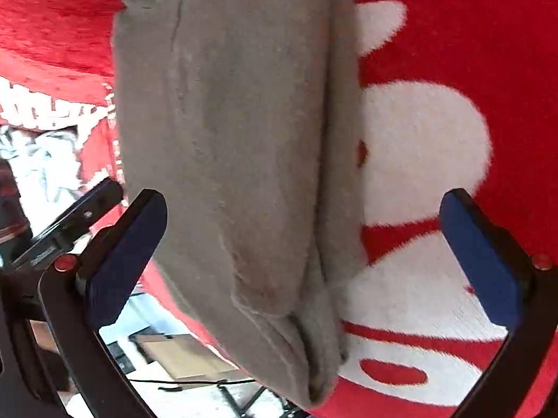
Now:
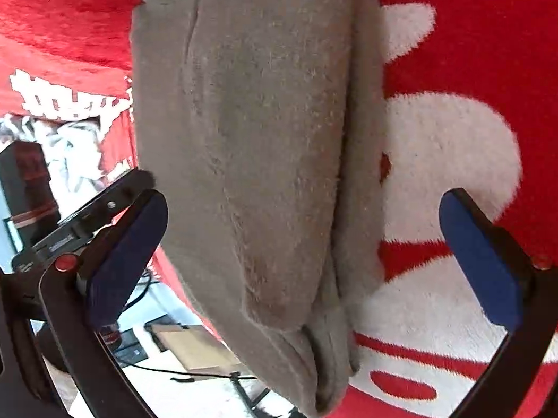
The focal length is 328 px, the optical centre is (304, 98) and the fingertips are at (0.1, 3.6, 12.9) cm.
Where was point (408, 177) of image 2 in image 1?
[384, 161]
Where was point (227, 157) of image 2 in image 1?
[214, 150]
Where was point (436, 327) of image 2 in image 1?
[421, 307]
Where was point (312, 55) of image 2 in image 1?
[293, 50]
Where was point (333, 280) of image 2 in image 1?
[318, 265]
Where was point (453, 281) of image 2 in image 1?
[433, 259]
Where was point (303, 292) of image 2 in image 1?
[290, 275]
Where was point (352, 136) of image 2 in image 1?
[332, 125]
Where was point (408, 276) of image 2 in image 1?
[389, 258]
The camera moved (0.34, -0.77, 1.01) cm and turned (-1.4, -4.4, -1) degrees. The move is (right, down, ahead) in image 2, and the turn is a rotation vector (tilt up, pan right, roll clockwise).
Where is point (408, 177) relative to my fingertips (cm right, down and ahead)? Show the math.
In image 1: (384, 161)
Lens distortion: too large to triangulate
Estimated depth ≈ 13.5 cm
Right of the camera ≈ 4.5 cm
Down from the camera ≈ 3.5 cm
From the fingertips = (right, down, depth) − fingertips = (4.5, 3.5, 13.5) − (0.1, 3.6, 12.9) = (4.4, -0.1, 0.6) cm
Would closing now pinch that exact spot? maybe
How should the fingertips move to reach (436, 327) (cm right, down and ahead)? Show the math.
In image 1: (421, 307)
Lens distortion: too large to triangulate
Estimated depth ≈ 12.1 cm
Right of the camera ≈ 6.4 cm
Down from the camera ≈ 11.1 cm
From the fingertips = (right, down, depth) − fingertips = (6.4, 11.1, 12.1) − (0.1, 3.6, 12.9) = (6.3, 7.5, -0.8) cm
Would closing now pinch that exact spot? no
